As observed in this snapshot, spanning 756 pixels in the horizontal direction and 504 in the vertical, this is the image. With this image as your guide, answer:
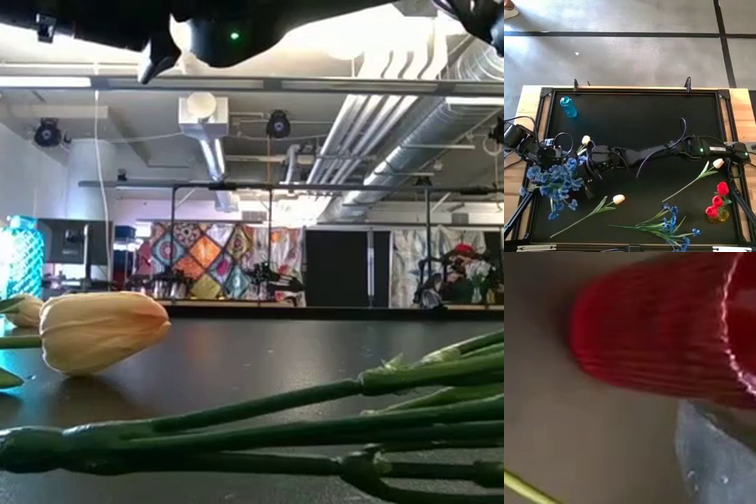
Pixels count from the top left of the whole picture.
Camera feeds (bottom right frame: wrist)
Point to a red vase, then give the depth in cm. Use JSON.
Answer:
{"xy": [701, 324], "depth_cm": 15.8}

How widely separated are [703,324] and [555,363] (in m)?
0.102

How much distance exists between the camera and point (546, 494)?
250 millimetres

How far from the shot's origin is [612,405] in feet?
0.849

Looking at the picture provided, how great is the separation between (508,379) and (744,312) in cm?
12.0

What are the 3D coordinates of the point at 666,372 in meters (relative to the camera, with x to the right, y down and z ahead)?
(0.010, -0.002, 0.181)

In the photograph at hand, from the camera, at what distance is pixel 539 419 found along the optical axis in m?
0.245

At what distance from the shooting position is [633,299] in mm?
193

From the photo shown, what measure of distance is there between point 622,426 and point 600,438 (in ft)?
0.039

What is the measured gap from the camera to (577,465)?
25.5 centimetres

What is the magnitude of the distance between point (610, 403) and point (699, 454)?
15.7cm

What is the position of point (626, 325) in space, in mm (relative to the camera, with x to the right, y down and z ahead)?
(-2, -18, 197)

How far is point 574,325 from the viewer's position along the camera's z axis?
0.243m

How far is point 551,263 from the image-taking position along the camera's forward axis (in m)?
0.239

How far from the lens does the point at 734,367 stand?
150 mm
